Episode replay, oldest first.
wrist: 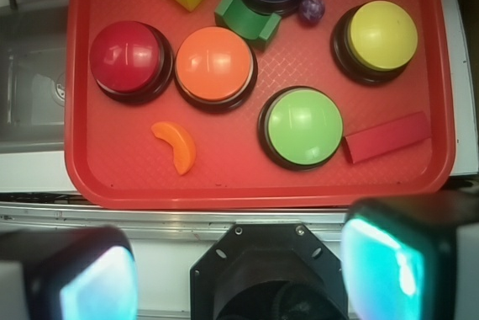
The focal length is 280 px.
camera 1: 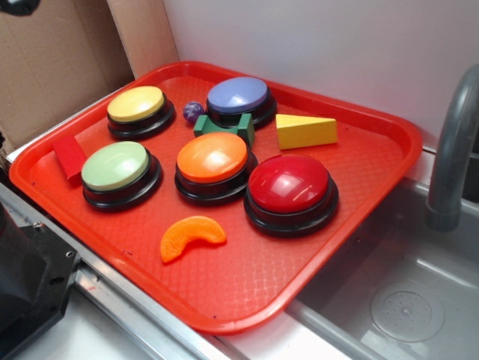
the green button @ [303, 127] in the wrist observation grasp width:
71 mm
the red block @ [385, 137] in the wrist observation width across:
30 mm
